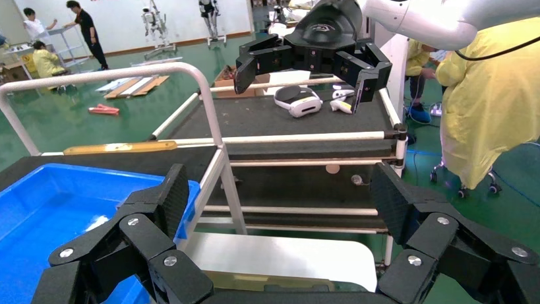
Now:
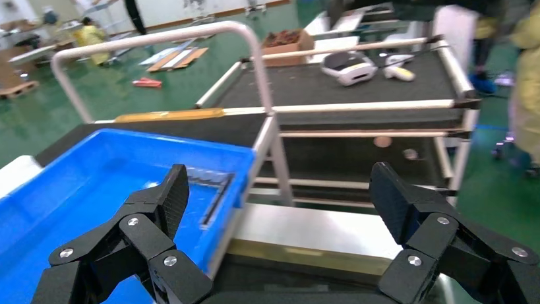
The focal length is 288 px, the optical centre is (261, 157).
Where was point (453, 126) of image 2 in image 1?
[389, 155]
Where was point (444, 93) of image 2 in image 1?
[379, 125]
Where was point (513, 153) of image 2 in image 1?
[446, 176]
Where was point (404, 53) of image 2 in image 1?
[347, 88]
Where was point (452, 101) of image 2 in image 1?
[384, 133]
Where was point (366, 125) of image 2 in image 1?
[313, 154]
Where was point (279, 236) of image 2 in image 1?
[230, 264]
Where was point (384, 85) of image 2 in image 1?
[330, 117]
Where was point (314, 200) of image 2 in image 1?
[270, 226]
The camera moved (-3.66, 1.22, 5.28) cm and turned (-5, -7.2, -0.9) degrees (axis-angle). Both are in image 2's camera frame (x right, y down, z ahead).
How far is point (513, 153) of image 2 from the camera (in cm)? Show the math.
Same point in image 1: (446, 176)
Lens distortion: small
With the camera's turn undone = (446, 176) rotated by (5, 7.2, 0.9) degrees = (501, 155)
Parallax in x = 501 - 513 = -12 px
Pixels from centre = 501 - 261 = 240 px
Depth = (focal length * move right - pixels from centre * move ahead) / parallax = (288 * (-3.66) - 240 * 5.28) / (-12) = (-1054.08 - 1267.2) / (-12) = -2321.28 / (-12) = 193.4 cm
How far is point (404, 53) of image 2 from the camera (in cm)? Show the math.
Same point in image 1: (347, 88)
Lens distortion: small
With the camera's turn undone = (347, 88) rotated by (5, 7.2, 0.9) degrees = (392, 58)
Parallax in x = 392 - 404 = -12 px
Pixels from centre = 392 - 261 = 131 px
Depth = (focal length * move right - pixels from centre * move ahead) / parallax = (288 * (-3.66) - 131 * 5.28) / (-12) = (-1054.08 - 691.68) / (-12) = -1745.76 / (-12) = 145.5 cm
